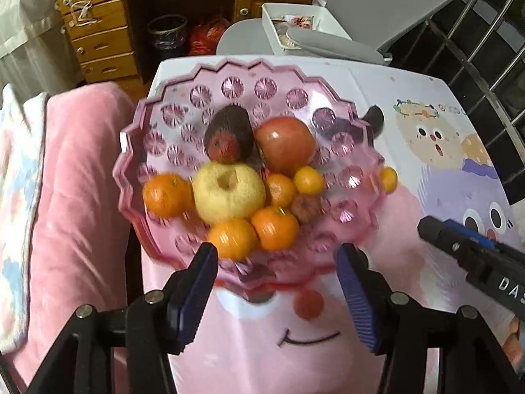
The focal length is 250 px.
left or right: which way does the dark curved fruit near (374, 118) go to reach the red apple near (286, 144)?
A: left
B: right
A: left
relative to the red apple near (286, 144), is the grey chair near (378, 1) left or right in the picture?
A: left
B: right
B: right
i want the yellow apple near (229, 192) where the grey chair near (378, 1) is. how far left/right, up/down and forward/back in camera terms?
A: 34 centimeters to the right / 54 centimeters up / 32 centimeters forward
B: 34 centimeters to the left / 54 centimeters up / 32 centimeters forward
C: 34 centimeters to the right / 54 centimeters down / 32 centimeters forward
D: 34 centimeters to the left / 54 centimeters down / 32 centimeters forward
A: 34 centimeters to the right / 54 centimeters up / 32 centimeters forward
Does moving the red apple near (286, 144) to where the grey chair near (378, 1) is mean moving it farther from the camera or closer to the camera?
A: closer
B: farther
B: farther
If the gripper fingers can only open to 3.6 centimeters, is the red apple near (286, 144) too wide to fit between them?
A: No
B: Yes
B: Yes
